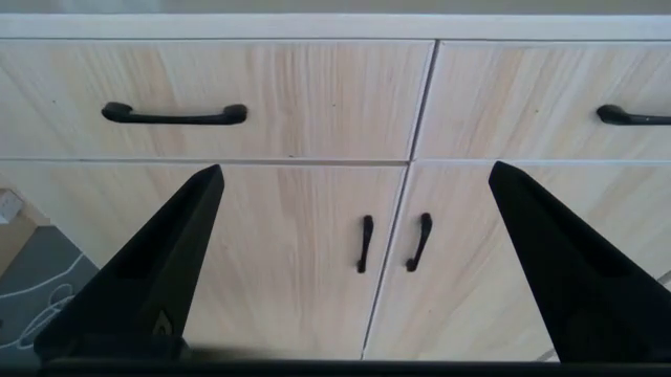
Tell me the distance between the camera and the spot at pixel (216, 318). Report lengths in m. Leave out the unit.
0.715
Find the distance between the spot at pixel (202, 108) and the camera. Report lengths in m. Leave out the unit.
0.337
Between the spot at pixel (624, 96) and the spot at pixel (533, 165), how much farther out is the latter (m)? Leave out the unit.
0.068
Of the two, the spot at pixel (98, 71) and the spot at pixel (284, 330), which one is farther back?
spot at pixel (284, 330)
